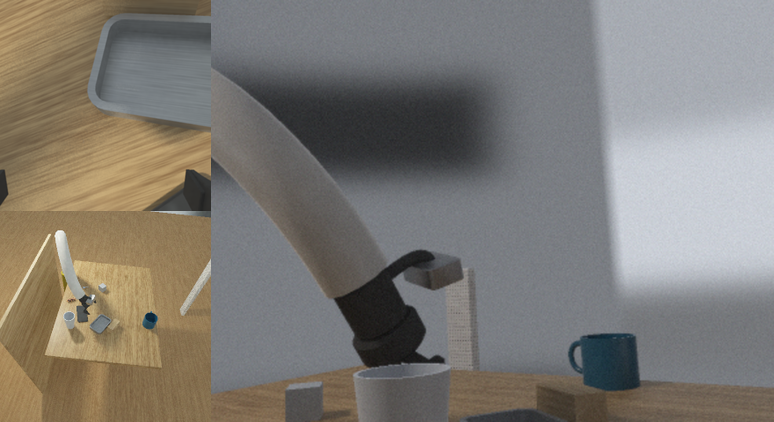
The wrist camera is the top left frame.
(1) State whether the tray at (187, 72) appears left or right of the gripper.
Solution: Right.
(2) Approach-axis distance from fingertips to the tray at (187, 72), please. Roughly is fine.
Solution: 9 centimetres.
